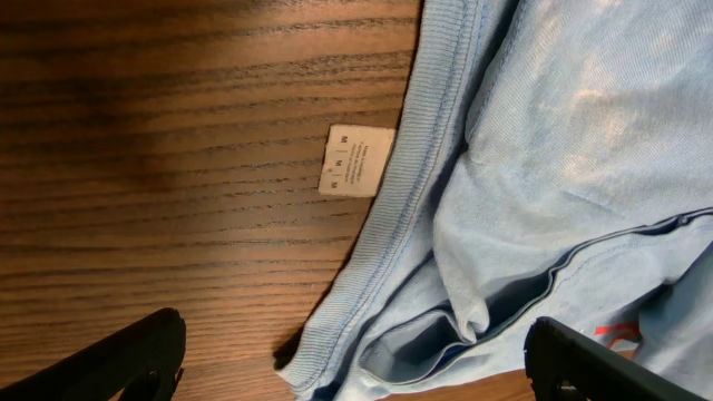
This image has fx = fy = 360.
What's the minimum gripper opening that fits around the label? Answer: I'd say 22 millimeters.
